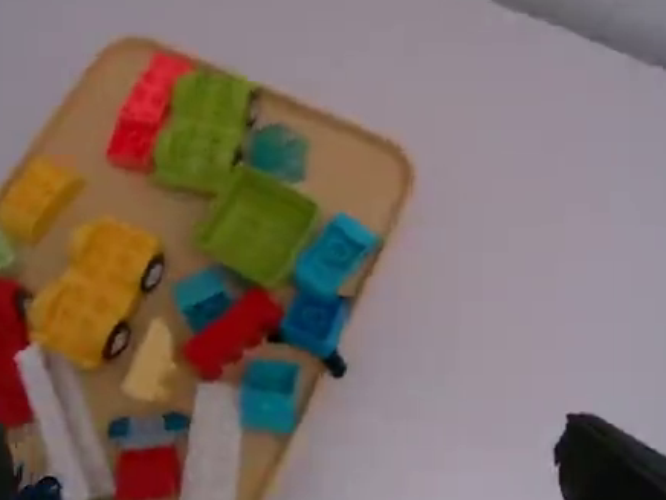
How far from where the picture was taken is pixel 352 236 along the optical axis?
1.309 feet

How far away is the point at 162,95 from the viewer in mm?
435

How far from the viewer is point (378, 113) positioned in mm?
460

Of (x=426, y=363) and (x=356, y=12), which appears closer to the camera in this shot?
(x=426, y=363)

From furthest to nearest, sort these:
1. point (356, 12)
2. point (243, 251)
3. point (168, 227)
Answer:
point (356, 12) → point (168, 227) → point (243, 251)

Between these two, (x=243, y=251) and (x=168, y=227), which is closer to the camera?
(x=243, y=251)

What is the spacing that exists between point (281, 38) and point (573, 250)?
0.901 feet

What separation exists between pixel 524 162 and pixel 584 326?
0.409 feet

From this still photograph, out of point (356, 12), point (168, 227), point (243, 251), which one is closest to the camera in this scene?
point (243, 251)

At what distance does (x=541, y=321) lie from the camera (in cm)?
41.3

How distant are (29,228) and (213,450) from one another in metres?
0.20

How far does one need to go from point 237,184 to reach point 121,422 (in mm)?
167

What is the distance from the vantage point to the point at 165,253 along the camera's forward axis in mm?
411

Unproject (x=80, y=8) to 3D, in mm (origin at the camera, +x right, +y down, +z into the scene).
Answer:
(-213, -204, 481)

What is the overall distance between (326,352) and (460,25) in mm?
295

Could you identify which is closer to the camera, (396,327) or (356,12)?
(396,327)

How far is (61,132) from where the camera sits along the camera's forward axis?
0.44 meters

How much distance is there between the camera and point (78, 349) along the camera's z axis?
1.192 ft

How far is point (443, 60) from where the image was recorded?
479 mm

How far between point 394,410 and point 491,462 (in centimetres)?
6.6

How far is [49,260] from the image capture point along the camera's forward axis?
40.6 centimetres

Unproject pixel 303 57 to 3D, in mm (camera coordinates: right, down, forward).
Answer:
(-24, -154, 474)

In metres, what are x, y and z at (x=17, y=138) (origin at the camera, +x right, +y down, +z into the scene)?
(-0.244, -0.086, 0.439)
